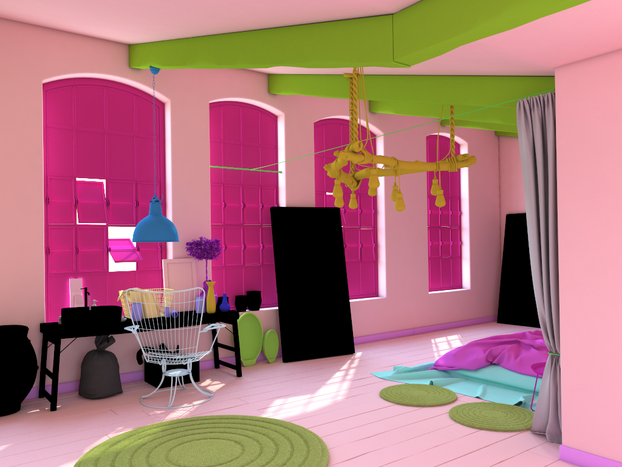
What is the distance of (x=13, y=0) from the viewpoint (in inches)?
179

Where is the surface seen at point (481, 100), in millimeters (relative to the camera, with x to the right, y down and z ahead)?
(1565, -1281, 4947)

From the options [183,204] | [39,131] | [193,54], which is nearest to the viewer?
[193,54]

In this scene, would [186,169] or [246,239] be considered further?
[246,239]

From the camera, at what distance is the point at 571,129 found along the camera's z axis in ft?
13.0

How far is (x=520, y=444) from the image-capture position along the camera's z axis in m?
4.35

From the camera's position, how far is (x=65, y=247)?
635 cm

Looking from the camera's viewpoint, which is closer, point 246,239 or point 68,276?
point 68,276

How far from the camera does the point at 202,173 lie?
7.19 m

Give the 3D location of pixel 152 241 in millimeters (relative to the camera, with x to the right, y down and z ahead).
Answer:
(-1732, 15, 5896)

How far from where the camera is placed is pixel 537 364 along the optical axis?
17.1 ft

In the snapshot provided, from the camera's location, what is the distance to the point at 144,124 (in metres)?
6.96

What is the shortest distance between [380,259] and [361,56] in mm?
6301

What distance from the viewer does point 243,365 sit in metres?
7.27

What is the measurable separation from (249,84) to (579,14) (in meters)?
5.24

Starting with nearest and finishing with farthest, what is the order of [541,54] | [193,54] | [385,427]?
[541,54]
[385,427]
[193,54]

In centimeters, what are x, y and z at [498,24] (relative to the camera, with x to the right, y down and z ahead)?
(89, -102, 255)

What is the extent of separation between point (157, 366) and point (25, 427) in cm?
156

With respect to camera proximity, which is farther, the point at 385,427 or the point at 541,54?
the point at 385,427

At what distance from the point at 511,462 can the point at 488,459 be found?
16 cm

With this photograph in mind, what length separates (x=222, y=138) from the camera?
7621 millimetres

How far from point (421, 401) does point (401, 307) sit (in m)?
4.02

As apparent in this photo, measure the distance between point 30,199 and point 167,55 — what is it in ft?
7.24
